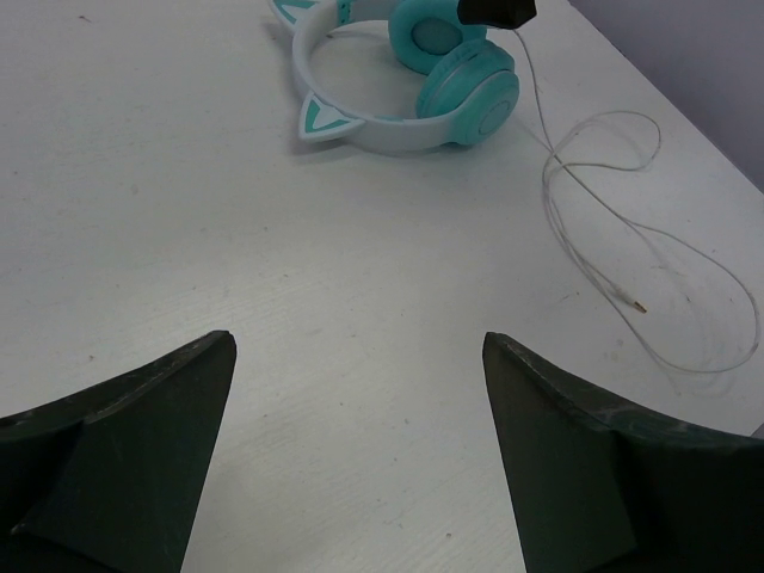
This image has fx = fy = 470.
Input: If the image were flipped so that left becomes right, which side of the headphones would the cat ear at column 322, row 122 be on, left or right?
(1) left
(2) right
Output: 2
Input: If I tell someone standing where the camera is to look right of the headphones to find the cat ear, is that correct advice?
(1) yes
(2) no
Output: 2
